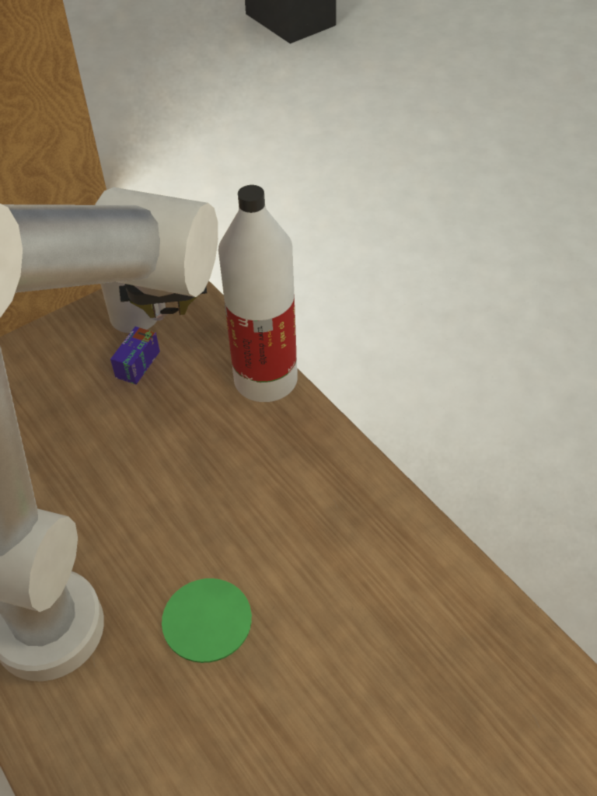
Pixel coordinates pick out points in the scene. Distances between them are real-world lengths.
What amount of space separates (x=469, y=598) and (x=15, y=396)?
660 mm

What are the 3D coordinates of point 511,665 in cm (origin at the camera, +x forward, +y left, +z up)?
(94.8, -22.8, -28.6)

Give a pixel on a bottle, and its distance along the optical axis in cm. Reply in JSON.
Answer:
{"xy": [259, 300], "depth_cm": 105.0}

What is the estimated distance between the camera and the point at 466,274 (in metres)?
2.281

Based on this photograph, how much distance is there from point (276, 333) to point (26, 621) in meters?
0.444

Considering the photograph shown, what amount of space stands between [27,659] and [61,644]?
0.119ft

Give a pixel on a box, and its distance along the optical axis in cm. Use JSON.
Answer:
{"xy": [135, 355], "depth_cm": 120.0}

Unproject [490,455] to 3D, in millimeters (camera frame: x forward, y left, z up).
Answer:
(1910, -414, -123)

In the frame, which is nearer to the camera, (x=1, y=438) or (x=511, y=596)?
(x=1, y=438)

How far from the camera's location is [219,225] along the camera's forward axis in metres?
2.433

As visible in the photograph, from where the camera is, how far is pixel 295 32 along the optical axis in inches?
119.58

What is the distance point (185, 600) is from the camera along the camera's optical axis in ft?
3.288

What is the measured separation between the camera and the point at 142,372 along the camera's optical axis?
4.021 feet

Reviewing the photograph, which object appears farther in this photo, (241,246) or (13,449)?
(241,246)

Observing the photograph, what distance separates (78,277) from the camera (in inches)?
29.59

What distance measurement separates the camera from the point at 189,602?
100.0cm

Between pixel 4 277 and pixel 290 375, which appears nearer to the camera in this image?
pixel 4 277

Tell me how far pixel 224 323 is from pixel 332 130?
1609 millimetres

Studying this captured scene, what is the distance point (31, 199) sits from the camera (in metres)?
1.506
